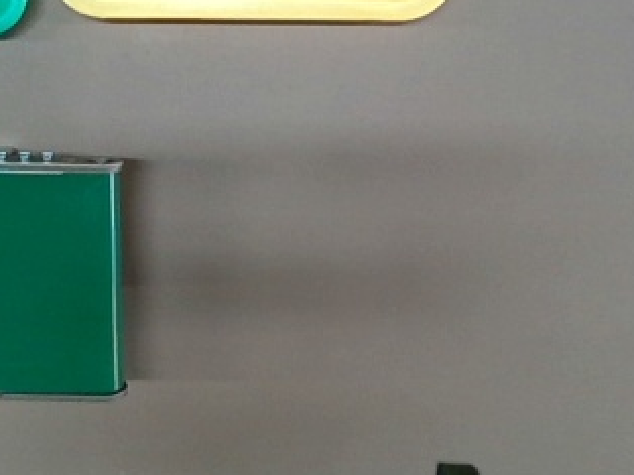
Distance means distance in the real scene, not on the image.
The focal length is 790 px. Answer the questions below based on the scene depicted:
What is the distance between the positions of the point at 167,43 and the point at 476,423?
364mm

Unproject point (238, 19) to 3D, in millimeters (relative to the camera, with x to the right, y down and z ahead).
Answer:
(-53, -147, 521)

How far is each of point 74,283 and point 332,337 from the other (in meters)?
0.195

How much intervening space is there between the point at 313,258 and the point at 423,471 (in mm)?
194

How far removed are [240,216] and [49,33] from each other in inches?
7.15

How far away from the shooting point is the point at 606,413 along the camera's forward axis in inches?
24.43

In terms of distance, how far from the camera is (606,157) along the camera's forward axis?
565mm

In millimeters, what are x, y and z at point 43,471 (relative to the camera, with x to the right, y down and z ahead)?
(-212, 182, 604)

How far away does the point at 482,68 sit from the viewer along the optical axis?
0.542 m

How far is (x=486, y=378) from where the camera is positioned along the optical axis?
60.6 cm

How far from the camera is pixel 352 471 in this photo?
621mm

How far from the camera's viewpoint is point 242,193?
555 millimetres

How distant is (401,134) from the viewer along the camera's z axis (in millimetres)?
551

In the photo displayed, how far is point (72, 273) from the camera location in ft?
1.625

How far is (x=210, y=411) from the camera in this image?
59.9cm

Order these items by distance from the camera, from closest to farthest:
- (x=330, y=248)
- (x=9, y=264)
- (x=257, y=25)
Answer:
(x=9, y=264)
(x=257, y=25)
(x=330, y=248)

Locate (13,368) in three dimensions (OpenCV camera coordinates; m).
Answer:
(-0.199, 0.086, 0.506)

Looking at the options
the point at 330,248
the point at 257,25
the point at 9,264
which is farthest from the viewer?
the point at 330,248

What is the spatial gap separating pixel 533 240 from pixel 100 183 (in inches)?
12.11

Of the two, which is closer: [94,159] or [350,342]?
[94,159]

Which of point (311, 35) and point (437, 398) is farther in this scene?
point (437, 398)

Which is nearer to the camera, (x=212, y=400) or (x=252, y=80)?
(x=252, y=80)

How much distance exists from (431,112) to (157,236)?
0.696ft
